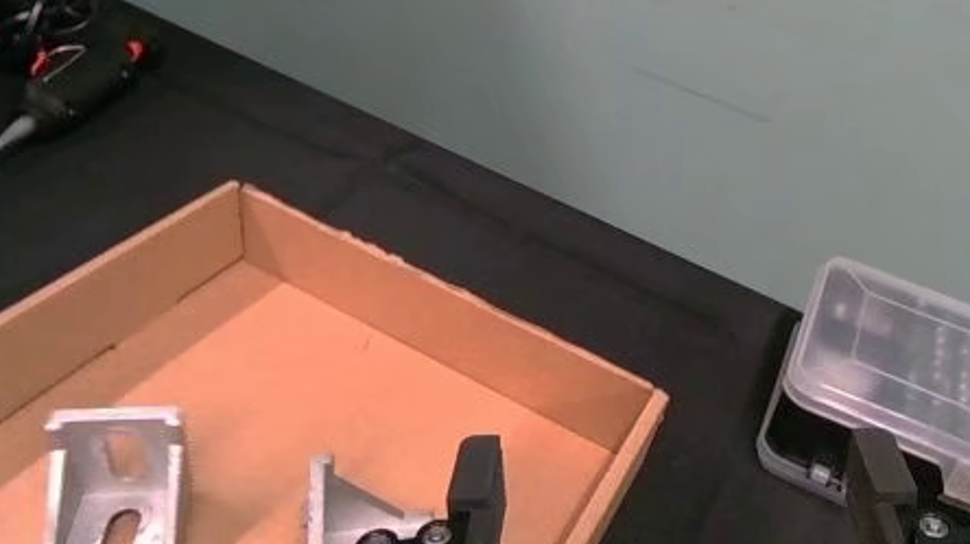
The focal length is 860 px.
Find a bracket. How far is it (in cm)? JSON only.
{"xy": [136, 501], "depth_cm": 27.5}
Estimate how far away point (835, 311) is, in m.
0.351
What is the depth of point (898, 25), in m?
0.606
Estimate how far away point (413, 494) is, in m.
0.298
